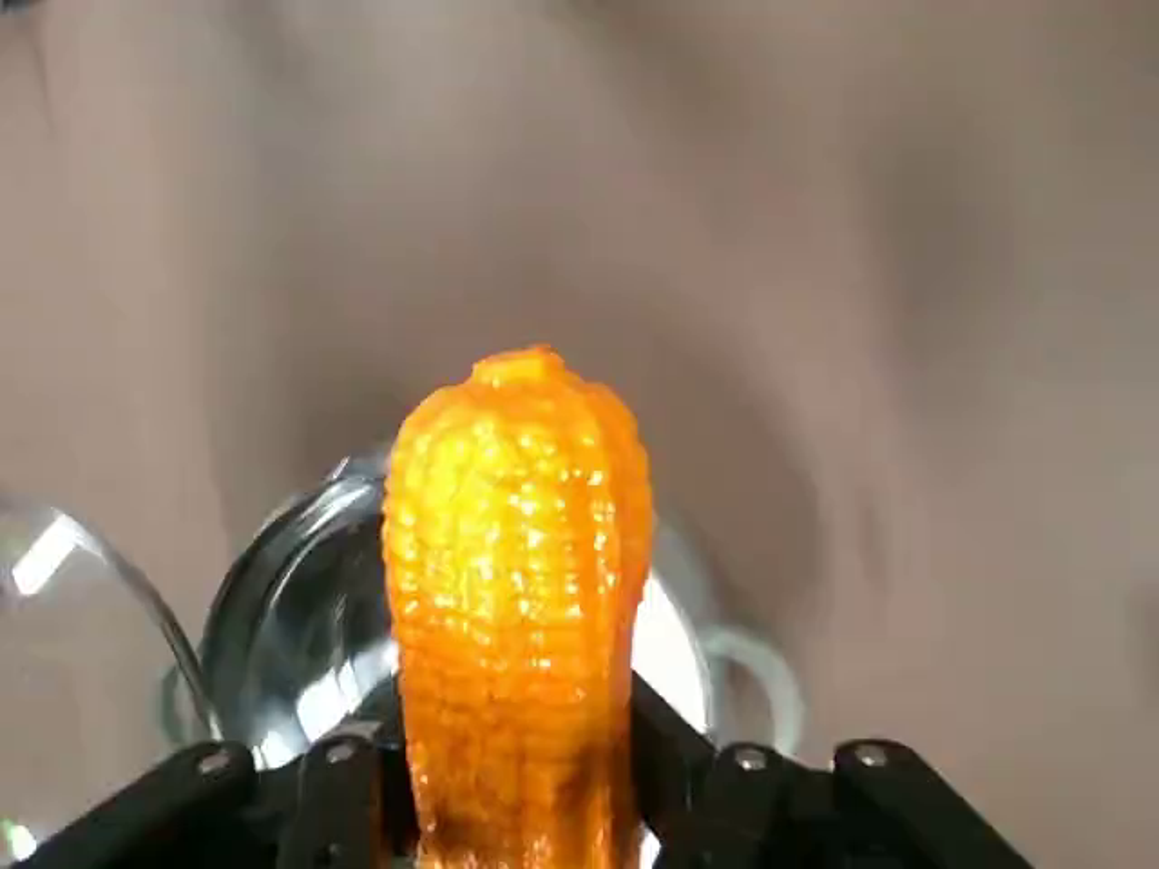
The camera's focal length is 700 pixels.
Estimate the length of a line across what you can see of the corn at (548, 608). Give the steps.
Actual size: about 3.7 cm
Edges: (392, 608), (634, 608)
Size in pixels = 634 - 392 = 242 px
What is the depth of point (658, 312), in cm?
41.1
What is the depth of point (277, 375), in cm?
45.7
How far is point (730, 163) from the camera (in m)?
0.40
